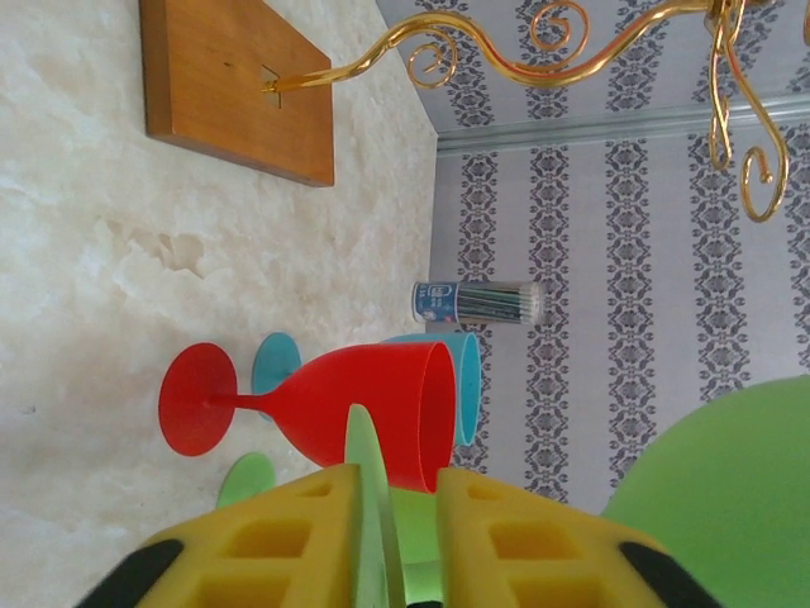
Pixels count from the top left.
| gap fingertips the red disc | 27.2 centimeters |
